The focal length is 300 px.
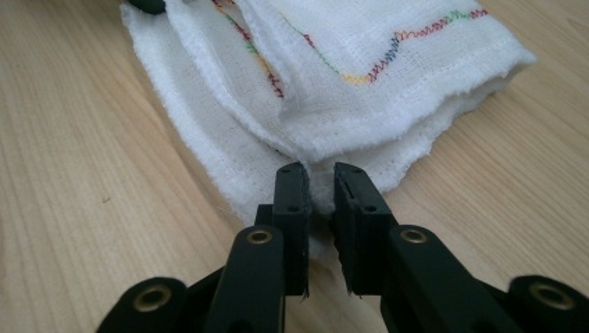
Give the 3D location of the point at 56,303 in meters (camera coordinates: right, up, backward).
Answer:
(-0.076, -0.044, -0.096)

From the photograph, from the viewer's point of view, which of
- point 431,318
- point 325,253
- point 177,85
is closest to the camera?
point 431,318

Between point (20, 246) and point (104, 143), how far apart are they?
44 mm

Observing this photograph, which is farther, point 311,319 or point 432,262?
point 311,319

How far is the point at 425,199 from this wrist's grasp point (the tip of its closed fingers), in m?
0.045

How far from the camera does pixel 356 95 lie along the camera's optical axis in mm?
104

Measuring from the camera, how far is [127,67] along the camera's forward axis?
5.44 inches

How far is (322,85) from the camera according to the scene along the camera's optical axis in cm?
9.9

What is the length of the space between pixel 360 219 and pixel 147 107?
0.344 ft

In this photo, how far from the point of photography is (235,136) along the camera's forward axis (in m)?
0.102

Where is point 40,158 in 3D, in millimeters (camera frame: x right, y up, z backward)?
(-98, 3, -116)

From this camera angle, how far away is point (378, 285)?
74 millimetres

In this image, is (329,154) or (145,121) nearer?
(329,154)

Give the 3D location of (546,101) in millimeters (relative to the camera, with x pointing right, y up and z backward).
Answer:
(125, 32, -149)

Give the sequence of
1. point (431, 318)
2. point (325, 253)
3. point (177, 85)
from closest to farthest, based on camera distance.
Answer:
1. point (431, 318)
2. point (325, 253)
3. point (177, 85)

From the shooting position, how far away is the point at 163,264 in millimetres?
103

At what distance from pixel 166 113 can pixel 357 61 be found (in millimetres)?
78

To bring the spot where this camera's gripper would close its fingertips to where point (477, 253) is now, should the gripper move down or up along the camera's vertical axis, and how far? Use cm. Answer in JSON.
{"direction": "down", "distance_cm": 2.6}

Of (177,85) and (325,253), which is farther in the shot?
(177,85)

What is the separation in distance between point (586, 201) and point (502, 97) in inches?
2.25

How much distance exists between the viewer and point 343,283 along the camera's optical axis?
10.5 cm

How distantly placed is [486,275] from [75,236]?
0.148 m

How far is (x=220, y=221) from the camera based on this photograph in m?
0.109

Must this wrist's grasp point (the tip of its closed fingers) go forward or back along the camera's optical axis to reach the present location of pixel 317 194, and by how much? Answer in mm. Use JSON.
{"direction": "back", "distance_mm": 18}

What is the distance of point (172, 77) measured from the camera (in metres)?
0.115

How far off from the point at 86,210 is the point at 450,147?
14.8 centimetres

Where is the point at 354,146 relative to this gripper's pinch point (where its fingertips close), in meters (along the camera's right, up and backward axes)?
(0.011, 0.013, 0.016)
